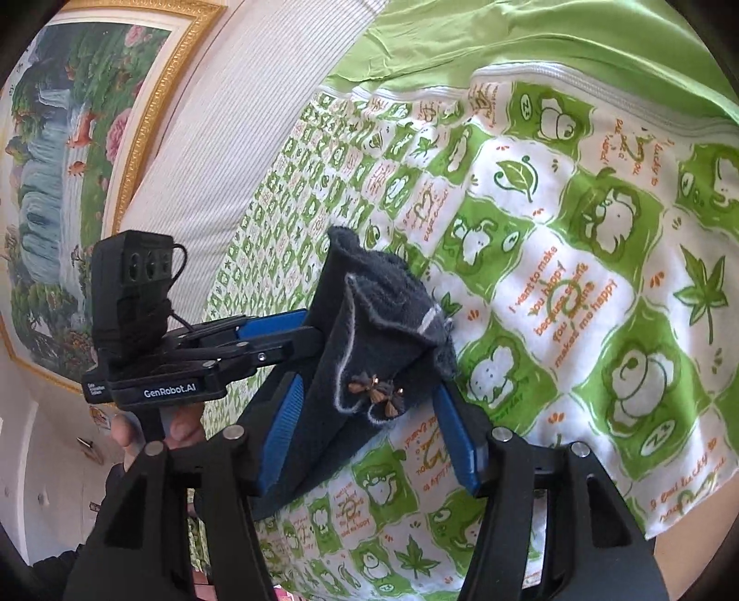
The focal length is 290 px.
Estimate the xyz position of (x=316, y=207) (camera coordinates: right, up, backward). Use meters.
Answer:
(-0.066, 0.130, -0.362)

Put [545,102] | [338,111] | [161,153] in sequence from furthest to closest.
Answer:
1. [161,153]
2. [338,111]
3. [545,102]

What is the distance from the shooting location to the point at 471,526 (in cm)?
9.0

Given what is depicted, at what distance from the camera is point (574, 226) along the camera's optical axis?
93 millimetres

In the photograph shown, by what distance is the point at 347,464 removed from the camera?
0.557 ft

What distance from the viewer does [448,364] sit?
0.392 ft

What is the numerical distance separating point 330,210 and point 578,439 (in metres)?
0.32

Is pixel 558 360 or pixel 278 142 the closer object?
pixel 558 360

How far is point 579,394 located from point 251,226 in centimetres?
68.1

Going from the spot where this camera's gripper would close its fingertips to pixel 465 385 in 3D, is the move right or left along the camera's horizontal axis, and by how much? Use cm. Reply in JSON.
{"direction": "right", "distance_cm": 4.4}

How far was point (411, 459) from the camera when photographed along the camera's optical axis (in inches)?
5.20

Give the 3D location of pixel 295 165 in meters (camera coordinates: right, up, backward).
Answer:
(-0.138, 0.271, -0.498)

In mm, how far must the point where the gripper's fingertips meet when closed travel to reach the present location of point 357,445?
59

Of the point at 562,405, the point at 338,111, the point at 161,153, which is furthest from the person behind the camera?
the point at 161,153

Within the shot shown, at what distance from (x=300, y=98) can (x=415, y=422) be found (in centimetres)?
68.8

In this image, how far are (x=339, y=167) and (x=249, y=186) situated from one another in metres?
0.42

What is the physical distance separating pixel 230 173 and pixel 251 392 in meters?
0.52

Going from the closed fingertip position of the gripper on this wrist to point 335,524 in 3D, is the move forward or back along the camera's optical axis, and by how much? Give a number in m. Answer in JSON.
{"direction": "forward", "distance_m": 0.033}

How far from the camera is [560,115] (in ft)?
0.32

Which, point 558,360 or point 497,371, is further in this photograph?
point 497,371

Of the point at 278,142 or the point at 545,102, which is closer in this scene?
the point at 545,102

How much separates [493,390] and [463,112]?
185 mm

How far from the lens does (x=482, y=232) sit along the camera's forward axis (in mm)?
130

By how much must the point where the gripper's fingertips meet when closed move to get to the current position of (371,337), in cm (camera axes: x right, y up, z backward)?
(0.1, 2.3, 0.7)

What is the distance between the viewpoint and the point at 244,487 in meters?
0.06

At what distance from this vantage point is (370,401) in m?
0.13

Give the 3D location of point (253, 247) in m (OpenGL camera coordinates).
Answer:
(-0.262, 0.133, -0.617)
